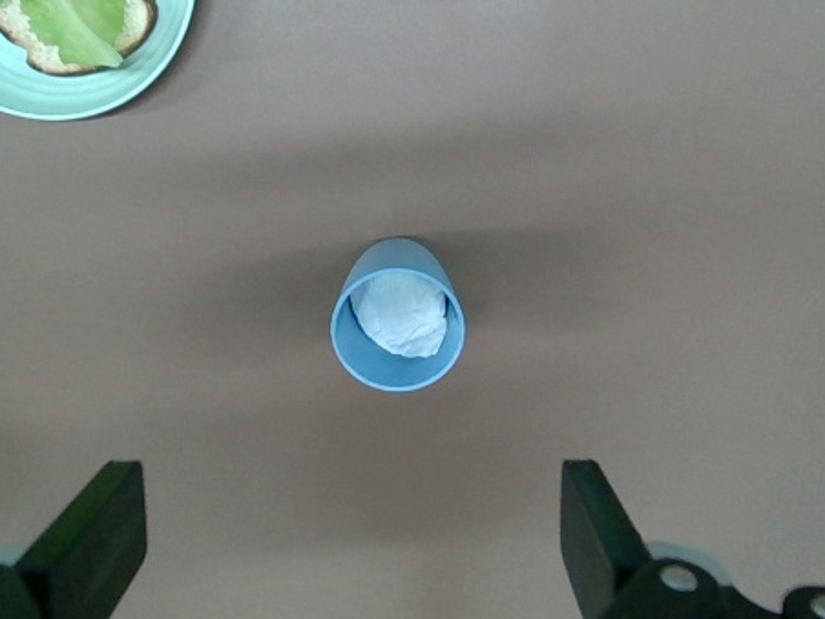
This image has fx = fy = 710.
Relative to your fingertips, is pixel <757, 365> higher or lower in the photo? In the photo, pixel <757, 365> appears higher than the fingertips.
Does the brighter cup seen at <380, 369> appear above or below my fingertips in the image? The brighter cup seen at <380, 369> appears above the fingertips in the image.
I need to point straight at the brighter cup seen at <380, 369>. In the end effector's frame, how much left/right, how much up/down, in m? The alignment correction needed for the brighter cup seen at <380, 369> in the gripper frame is 0.002 m to the left and 0.064 m down.
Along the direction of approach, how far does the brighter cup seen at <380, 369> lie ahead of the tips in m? The fingertips would draw level with the brighter cup seen at <380, 369> after a forward move of 0.278 m.
